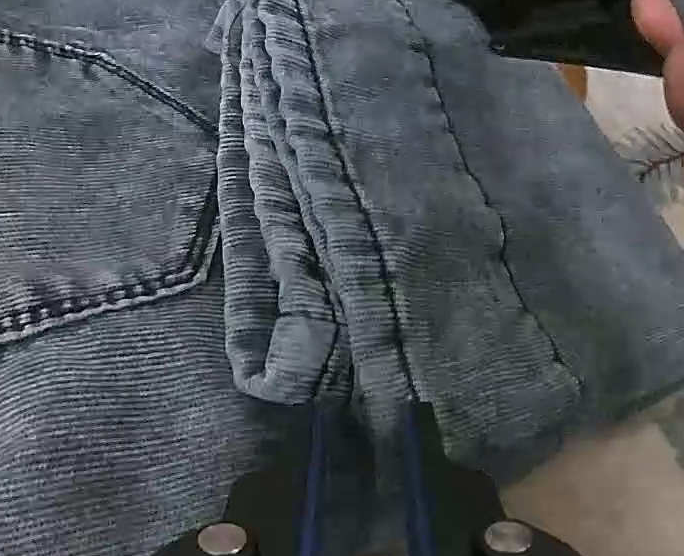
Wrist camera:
**Question:** is the spot at (403, 10) behind the spot at (515, 319) depth-wise
Return JSON.
**Answer:** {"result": true}

**Question:** is the spot at (87, 280) behind the spot at (248, 42) depth-wise
Return JSON.
**Answer:** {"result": false}

**Question:** is the spot at (256, 350) behind the spot at (193, 523) depth-wise
Return JSON.
**Answer:** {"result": true}

**Question:** What's the distance from my viewpoint to the spot at (211, 122) in m? Return JSON.
**Answer:** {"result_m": 0.183}

**Question:** How long would a straight line from the spot at (193, 523) to the spot at (256, 350) be in m? Return JSON.
**Answer:** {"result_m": 0.040}

**Question:** How far from the spot at (515, 319) is the spot at (211, 122) in m? Return JSON.
**Answer:** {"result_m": 0.108}

